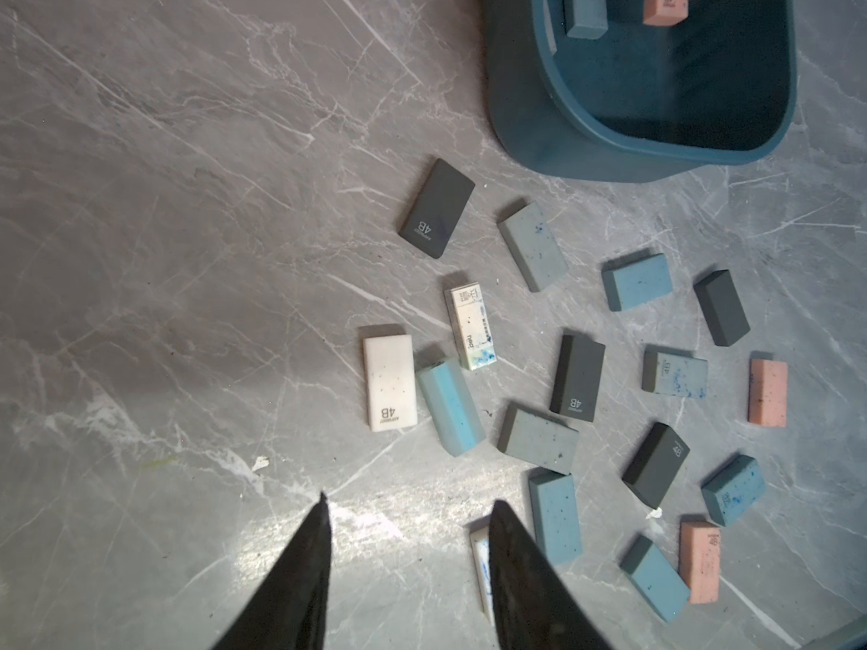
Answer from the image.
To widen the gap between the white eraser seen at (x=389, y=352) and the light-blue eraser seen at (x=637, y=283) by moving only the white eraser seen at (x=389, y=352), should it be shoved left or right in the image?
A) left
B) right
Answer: A
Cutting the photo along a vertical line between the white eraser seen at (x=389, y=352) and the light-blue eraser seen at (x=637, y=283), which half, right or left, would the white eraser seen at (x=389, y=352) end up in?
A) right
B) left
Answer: B
